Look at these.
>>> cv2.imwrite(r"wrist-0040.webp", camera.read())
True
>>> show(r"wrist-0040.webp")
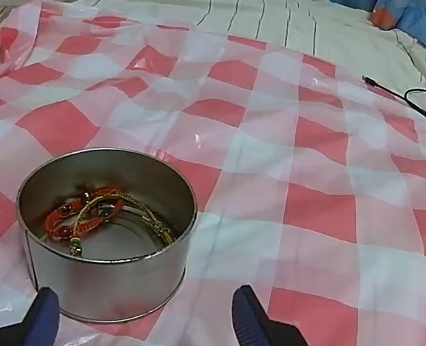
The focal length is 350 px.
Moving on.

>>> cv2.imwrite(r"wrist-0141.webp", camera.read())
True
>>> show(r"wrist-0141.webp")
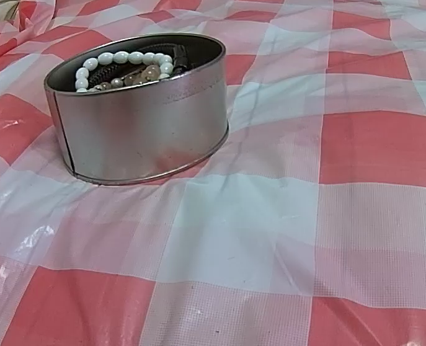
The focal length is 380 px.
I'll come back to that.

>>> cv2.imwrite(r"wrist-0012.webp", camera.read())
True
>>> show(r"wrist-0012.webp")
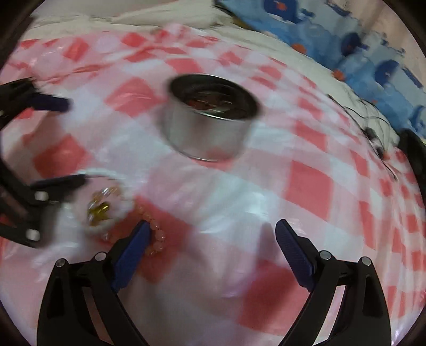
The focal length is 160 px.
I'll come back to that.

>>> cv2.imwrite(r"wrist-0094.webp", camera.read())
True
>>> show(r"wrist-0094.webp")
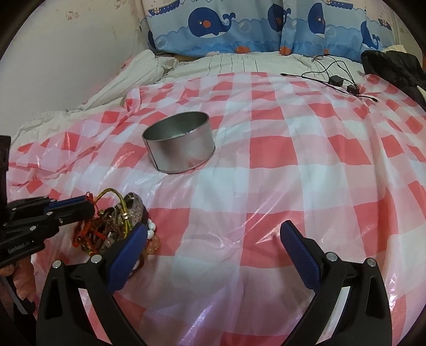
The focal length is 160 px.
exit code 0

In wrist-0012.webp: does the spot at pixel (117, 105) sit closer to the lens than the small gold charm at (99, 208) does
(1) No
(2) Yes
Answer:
1
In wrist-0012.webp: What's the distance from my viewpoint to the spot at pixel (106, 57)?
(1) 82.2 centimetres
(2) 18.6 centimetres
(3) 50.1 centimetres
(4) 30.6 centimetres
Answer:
2
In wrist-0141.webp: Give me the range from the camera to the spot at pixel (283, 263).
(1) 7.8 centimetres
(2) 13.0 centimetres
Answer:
2
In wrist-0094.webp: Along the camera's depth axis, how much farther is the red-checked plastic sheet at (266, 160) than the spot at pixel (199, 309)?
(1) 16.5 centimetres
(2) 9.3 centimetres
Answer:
2
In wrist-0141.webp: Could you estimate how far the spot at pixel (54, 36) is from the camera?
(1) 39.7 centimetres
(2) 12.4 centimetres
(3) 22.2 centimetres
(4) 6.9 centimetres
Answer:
1
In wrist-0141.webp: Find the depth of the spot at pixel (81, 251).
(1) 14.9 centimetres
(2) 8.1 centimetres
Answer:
1
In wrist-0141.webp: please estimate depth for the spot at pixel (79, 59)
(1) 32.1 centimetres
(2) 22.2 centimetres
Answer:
2
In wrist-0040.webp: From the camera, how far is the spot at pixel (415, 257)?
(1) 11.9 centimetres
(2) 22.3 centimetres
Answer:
2
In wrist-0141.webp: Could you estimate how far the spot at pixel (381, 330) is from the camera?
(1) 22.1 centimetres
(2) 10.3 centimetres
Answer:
2
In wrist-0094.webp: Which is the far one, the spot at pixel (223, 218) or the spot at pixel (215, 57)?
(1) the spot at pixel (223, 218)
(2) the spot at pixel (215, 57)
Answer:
2
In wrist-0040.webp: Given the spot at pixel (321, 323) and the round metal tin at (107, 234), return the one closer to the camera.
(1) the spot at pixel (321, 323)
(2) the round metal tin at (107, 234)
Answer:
1
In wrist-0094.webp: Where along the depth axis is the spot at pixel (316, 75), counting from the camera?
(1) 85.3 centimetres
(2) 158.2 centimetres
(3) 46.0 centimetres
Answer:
3
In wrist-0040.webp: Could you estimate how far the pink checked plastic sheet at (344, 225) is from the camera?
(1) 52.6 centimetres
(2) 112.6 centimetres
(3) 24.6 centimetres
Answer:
3
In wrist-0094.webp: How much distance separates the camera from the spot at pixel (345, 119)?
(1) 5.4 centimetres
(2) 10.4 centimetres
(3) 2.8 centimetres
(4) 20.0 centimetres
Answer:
4
